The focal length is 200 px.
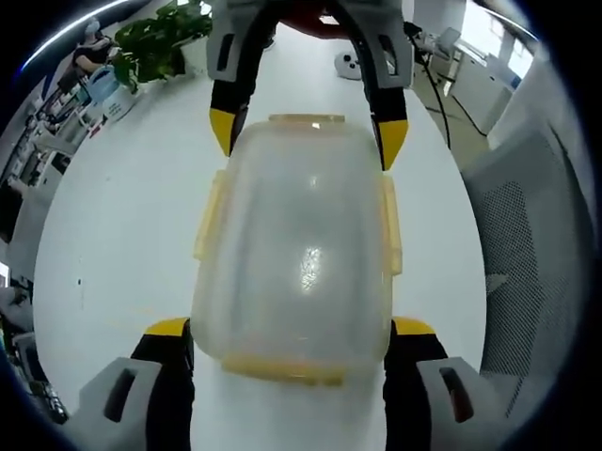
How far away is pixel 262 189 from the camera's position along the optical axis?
0.116m

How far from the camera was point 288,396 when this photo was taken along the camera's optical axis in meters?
0.127

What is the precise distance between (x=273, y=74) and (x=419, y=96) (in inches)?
91.72

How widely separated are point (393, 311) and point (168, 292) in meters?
0.220

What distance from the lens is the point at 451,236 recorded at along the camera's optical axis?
0.568 feet

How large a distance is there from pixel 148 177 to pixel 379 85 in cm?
31.3

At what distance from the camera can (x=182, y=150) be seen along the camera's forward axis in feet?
0.806

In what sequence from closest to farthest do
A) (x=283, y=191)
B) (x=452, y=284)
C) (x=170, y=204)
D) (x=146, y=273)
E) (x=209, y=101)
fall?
(x=283, y=191) < (x=452, y=284) < (x=146, y=273) < (x=170, y=204) < (x=209, y=101)

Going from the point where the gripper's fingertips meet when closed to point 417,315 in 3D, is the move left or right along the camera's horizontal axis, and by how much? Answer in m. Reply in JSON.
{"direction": "right", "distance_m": 0.113}

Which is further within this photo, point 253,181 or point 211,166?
point 211,166

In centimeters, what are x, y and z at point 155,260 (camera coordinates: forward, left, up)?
(18.2, 16.1, -3.7)

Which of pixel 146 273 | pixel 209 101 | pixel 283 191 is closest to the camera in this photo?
pixel 283 191

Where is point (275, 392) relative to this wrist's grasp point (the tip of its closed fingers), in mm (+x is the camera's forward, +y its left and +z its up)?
(5, 17, -93)

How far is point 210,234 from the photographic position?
108mm

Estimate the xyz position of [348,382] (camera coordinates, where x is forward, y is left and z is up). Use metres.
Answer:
(0.131, -0.044, -0.135)

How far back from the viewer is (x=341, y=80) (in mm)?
298

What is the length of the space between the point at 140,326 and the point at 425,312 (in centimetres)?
30.1

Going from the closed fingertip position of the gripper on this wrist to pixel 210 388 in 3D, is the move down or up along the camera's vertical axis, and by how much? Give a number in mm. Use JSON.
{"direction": "down", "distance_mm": 102}

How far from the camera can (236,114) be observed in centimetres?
11.7

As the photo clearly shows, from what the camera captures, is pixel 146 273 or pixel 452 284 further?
pixel 146 273

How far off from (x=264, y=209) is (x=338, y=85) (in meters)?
0.321

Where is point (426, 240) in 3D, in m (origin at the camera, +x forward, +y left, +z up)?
(0.174, -0.132, -0.012)

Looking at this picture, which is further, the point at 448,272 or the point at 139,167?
the point at 139,167

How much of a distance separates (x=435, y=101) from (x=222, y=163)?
105.89 inches

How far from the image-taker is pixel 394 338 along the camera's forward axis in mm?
78

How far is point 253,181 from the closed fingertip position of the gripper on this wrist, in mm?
83

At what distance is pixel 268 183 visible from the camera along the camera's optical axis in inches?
4.61
